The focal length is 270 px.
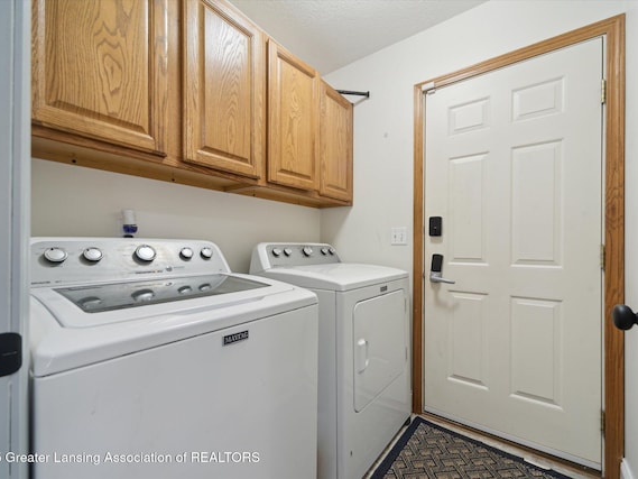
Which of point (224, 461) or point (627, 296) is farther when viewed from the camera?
point (627, 296)

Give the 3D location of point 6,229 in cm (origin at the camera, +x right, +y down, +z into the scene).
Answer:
(-46, -1, 42)

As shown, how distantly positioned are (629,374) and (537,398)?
16.5 inches

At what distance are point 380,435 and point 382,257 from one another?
3.55ft

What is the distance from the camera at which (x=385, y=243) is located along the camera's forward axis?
1991 mm

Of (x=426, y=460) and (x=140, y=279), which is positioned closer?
(x=140, y=279)

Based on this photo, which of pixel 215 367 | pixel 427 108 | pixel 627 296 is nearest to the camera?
pixel 215 367

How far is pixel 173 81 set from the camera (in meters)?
1.14

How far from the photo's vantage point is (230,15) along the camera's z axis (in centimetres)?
131

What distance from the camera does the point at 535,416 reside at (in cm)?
142

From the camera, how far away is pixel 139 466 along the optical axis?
59 cm

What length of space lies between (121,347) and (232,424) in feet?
1.25

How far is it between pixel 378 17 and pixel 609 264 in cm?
190

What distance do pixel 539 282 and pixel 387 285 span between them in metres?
0.81

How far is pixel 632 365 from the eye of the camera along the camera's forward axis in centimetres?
114

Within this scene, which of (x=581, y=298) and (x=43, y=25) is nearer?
(x=43, y=25)

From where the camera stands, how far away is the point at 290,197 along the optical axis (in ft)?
6.49

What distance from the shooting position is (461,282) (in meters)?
1.66

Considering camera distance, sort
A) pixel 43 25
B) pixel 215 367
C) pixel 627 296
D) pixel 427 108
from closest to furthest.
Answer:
pixel 215 367
pixel 43 25
pixel 627 296
pixel 427 108

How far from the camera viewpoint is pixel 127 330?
592 mm

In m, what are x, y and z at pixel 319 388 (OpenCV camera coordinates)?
(0.00, 0.67, 1.23)

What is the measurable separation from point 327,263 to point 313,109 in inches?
42.1

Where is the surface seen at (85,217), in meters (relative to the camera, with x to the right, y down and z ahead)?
(-1.01, -0.10, 1.22)
